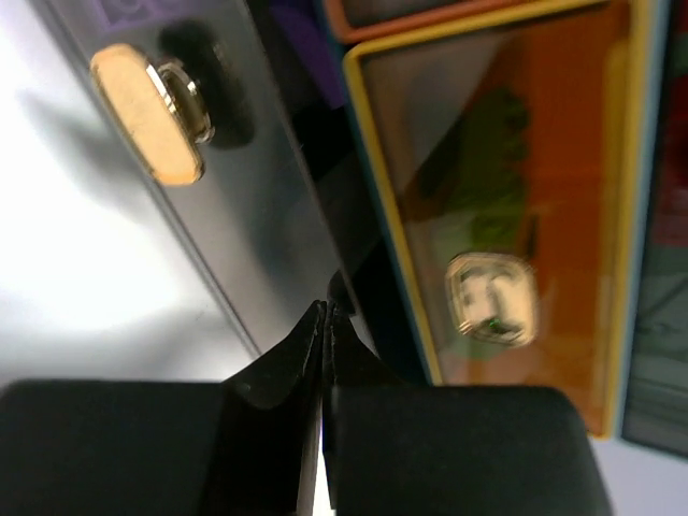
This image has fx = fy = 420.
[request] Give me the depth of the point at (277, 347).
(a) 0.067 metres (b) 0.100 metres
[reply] b
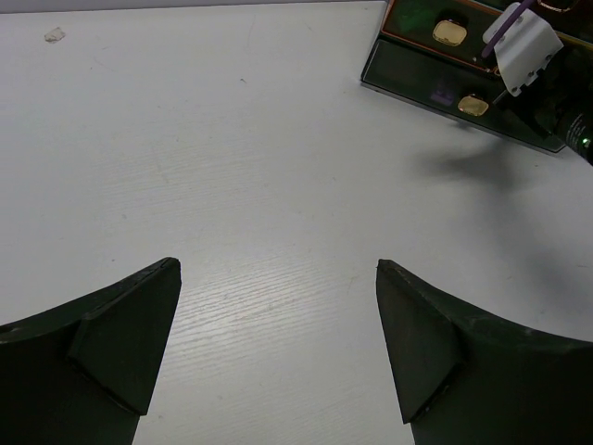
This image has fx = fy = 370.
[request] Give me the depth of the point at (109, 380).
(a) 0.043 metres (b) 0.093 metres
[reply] b
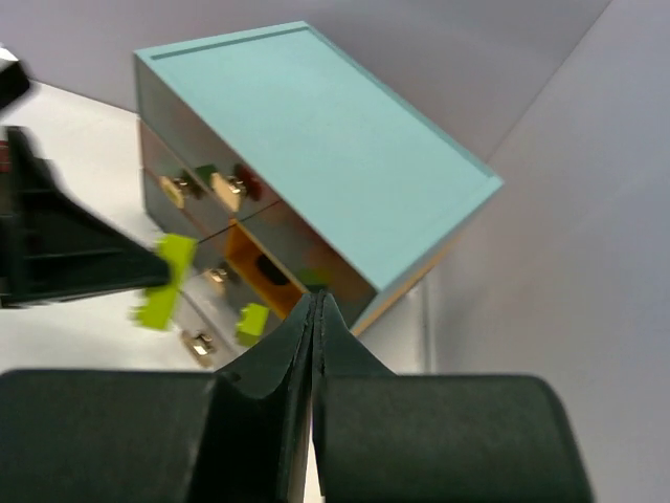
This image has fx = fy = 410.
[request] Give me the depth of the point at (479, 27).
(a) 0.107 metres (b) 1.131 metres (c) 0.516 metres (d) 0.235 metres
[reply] c
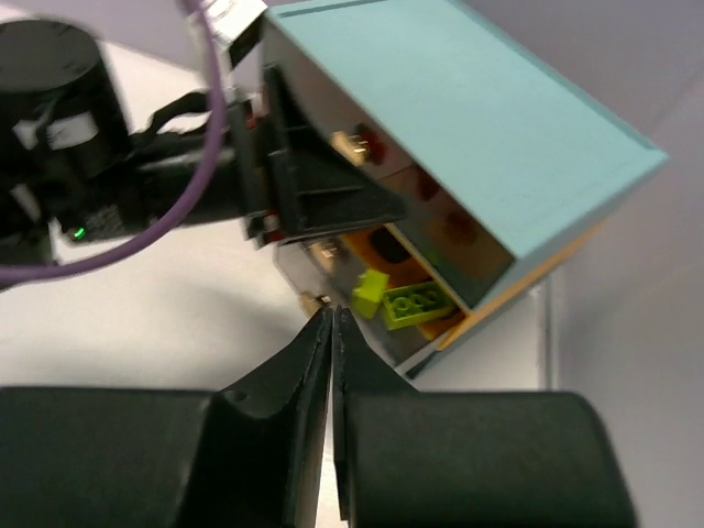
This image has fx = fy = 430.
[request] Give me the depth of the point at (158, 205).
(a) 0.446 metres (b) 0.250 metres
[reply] b
